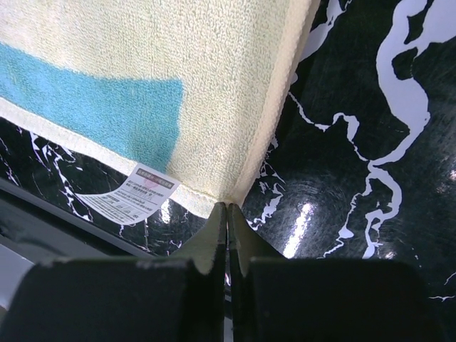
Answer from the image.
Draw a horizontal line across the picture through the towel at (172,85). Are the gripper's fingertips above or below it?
below
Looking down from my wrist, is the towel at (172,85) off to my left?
yes
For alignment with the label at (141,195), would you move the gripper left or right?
left
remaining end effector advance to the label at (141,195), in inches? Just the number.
1.1
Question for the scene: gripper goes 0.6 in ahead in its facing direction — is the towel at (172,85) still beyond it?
yes
